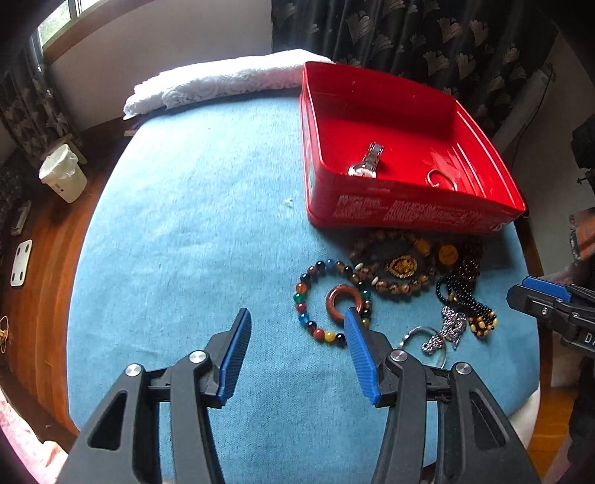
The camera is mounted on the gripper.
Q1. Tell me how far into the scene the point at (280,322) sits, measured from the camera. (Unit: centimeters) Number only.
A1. 16.4

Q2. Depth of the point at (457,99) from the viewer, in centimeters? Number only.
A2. 66.1

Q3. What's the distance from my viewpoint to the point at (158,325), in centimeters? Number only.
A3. 15.2

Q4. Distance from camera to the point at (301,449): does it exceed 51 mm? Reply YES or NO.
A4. YES

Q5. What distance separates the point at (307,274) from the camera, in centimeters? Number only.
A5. 17.5

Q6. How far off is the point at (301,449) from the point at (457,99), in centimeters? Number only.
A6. 123.2

